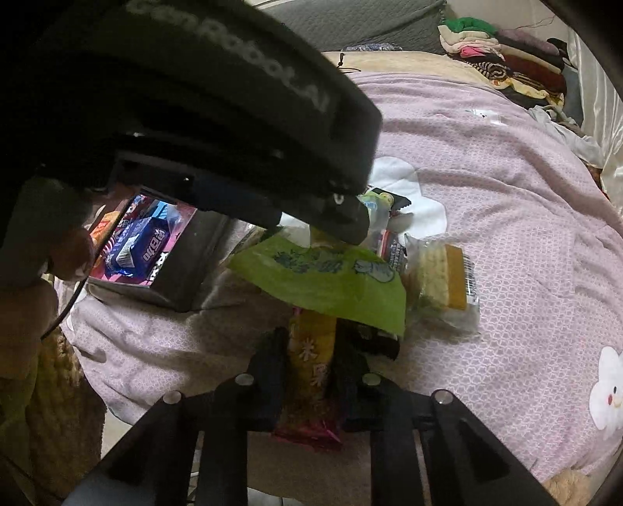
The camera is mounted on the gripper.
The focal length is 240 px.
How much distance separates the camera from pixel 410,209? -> 15.5 centimetres
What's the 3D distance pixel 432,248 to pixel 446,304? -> 3.1 centimetres
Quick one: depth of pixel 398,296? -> 9.2 centimetres
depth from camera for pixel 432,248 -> 10.9 centimetres
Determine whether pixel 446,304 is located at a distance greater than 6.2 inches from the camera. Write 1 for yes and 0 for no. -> 0
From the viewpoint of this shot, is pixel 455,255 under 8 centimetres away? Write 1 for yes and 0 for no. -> 0
